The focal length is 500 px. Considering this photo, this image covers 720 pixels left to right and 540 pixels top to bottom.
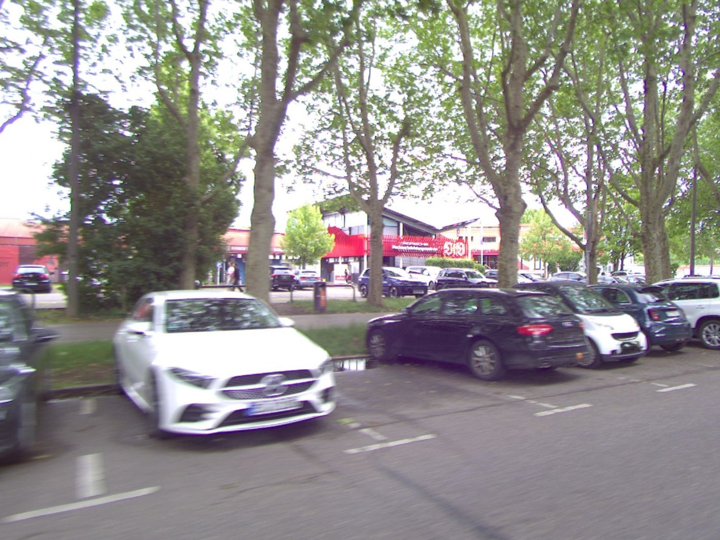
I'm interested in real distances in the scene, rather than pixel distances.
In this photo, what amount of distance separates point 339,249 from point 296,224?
35.0 ft

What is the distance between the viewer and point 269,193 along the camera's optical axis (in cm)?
1045

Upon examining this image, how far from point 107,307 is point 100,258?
217cm

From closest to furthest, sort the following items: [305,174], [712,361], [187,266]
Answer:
[712,361]
[187,266]
[305,174]

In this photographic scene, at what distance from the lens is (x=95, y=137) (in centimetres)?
1524

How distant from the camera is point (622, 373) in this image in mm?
7959

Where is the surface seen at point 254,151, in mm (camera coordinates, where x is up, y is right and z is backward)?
(2391, -2220, -10521)

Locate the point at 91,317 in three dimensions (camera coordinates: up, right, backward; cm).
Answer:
(-131, -766, -1433)

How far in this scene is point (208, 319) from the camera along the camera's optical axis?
6.80m

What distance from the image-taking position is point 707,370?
822cm

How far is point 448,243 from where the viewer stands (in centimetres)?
5122

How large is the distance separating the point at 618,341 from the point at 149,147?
1304cm

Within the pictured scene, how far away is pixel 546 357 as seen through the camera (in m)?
7.38

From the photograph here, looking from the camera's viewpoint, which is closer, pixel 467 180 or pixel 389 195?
pixel 389 195

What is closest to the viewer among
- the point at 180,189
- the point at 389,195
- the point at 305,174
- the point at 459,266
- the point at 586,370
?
the point at 586,370

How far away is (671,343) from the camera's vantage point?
1121 cm

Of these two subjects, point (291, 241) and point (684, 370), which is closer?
point (684, 370)

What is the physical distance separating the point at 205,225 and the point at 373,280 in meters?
6.78

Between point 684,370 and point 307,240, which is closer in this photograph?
point 684,370

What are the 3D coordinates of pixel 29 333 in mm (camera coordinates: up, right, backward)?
(-605, -3285, -5010)

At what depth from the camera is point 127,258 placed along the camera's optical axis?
14.5 m

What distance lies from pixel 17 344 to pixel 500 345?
20.1 ft

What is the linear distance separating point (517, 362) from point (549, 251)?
50.7m
